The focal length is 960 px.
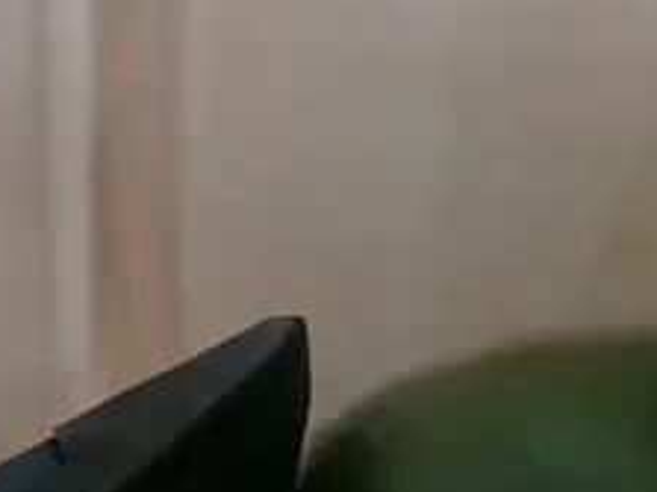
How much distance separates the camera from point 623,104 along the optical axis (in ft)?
0.452

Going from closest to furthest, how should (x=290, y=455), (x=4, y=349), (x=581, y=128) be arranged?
(x=290, y=455) < (x=581, y=128) < (x=4, y=349)

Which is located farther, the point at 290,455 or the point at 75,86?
the point at 75,86

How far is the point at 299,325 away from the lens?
0.106 metres

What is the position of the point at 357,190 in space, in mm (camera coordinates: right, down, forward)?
(5, -9, 147)

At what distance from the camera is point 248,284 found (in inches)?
5.97

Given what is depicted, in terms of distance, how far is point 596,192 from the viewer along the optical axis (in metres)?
0.141

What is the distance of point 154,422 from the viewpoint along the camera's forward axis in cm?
8.1

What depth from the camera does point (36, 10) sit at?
0.491 ft

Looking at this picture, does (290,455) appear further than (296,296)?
No

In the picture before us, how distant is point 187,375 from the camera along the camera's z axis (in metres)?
0.092

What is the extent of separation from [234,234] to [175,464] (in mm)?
76

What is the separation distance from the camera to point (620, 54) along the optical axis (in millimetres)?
137

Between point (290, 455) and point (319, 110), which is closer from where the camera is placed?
point (290, 455)

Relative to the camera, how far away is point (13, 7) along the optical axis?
5.91 inches

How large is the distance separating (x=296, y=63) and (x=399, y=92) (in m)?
0.016

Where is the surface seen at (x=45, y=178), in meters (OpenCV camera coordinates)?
(-0.041, -0.010, 0.154)

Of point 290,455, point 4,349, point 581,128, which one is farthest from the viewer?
point 4,349

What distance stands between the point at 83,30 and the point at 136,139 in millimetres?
17

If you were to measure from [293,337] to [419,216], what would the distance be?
4.8cm

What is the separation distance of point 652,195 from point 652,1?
2.9 centimetres

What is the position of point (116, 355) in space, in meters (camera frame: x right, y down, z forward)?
(-0.031, 0.016, 0.157)

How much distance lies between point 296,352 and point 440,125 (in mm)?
53
